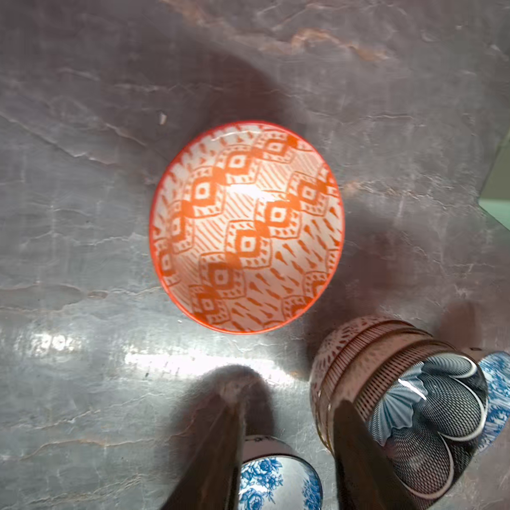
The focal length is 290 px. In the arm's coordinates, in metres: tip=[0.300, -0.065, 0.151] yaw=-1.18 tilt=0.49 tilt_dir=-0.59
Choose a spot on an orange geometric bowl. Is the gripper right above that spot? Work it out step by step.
Orange geometric bowl: at (247, 216)
Where the gripper would land: (225, 308)
Gap right in the picture ≈ 0.026 m
Gap up in the picture ≈ 0.050 m
Picture right, in the arm's axes = (cos(yaw), sin(yaw)) = (cos(-1.18), sin(-1.18)) = (0.381, -0.925)
Picture up, in the arm's axes = (-sin(yaw), cos(yaw)) = (0.925, 0.381)
Move = gap right · picture right + gap up · picture up = 0.026 · (0.381, -0.925) + 0.050 · (0.925, 0.381) = (0.056, -0.005) m
Target = tip + move = (0.300, -0.065) + (0.056, -0.005) = (0.356, -0.070) m
Length of the move = √(0.056² + (-0.005)²) = 0.056 m
Lined up (within 0.02 m)? 0.056 ≥ 0.02, so no
